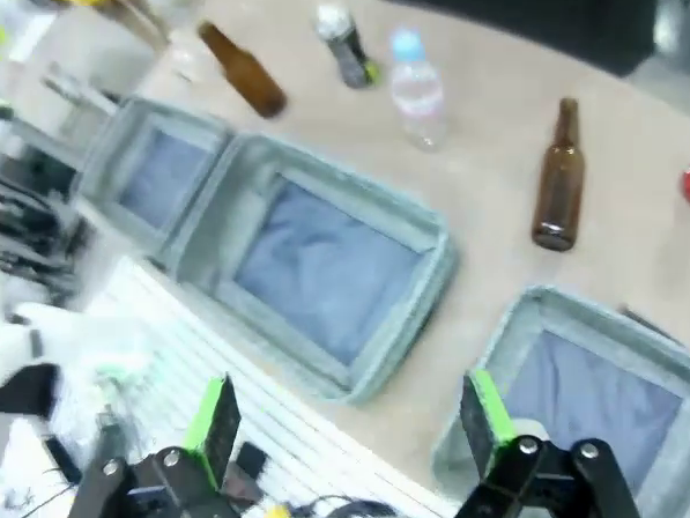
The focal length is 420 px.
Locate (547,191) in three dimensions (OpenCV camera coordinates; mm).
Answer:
(221, -75, 419)

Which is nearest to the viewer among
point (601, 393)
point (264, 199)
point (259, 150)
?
point (601, 393)

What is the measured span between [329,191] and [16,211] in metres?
1.875

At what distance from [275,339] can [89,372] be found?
49.9 centimetres

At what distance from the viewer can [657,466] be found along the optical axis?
1.079ft

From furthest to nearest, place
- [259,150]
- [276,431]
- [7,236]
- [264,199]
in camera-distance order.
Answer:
[7,236] > [276,431] > [264,199] > [259,150]

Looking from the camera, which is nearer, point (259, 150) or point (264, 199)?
point (259, 150)

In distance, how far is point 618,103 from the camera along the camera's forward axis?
17.90 inches

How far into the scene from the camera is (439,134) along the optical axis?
1.633 ft

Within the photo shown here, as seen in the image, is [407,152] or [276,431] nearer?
[407,152]

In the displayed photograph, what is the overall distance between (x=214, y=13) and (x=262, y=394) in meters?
0.781

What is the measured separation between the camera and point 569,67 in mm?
490

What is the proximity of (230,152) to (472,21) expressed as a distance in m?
0.422

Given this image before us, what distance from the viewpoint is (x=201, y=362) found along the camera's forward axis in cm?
73.3

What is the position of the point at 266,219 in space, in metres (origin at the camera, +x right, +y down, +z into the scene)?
(-0.107, -0.055, 0.563)

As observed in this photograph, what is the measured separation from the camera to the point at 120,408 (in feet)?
2.456

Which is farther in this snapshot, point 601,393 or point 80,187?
point 80,187

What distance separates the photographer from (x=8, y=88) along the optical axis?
4.881ft

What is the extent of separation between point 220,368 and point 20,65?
2036mm

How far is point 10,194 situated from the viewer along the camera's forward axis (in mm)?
1499

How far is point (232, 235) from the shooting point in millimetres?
554

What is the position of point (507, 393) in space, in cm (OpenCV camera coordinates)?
(17.8, 14.5, 41.7)

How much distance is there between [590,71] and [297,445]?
72.5 centimetres
